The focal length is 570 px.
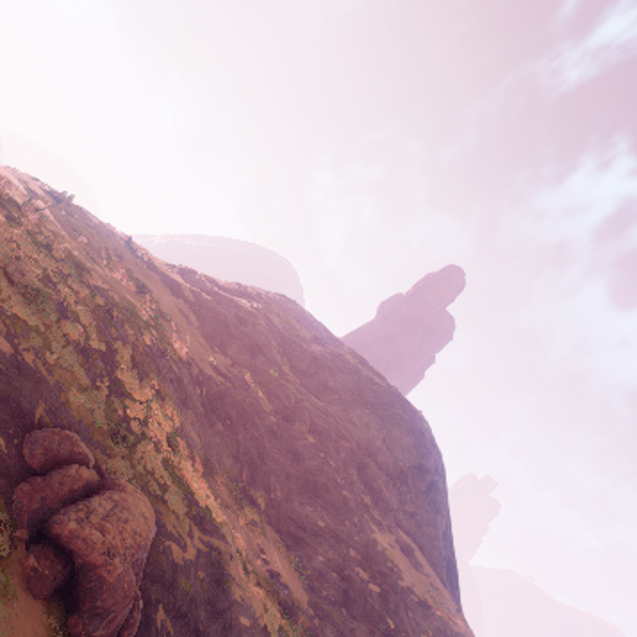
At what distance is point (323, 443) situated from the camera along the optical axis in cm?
4030

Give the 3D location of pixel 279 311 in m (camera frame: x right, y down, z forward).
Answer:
(-4.41, -0.75, 57.72)

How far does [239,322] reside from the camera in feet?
144

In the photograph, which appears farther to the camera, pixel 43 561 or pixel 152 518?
pixel 152 518

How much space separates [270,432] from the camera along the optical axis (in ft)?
115

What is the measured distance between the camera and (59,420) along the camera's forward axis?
16.2 m

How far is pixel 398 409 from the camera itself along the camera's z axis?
57005mm

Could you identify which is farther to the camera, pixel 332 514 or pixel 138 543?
pixel 332 514

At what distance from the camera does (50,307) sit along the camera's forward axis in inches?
765

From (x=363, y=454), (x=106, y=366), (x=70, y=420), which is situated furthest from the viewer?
(x=363, y=454)

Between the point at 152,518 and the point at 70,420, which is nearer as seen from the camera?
the point at 152,518

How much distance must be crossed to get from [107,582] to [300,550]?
18.1 m

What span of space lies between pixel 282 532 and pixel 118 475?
571 inches

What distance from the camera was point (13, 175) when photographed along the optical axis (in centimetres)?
2719

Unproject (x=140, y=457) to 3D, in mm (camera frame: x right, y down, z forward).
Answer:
(-6520, 5013, 19779)

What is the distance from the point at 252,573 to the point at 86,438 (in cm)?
990

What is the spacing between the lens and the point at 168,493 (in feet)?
65.0

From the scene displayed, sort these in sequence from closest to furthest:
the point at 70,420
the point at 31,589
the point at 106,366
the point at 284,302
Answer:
the point at 31,589 < the point at 70,420 < the point at 106,366 < the point at 284,302

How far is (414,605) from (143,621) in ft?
71.8

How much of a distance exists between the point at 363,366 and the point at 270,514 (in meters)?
32.3

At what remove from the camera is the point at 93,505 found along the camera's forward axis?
14102mm

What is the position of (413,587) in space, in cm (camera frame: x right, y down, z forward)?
(512, 1569, 3481)

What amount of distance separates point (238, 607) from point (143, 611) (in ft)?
15.7
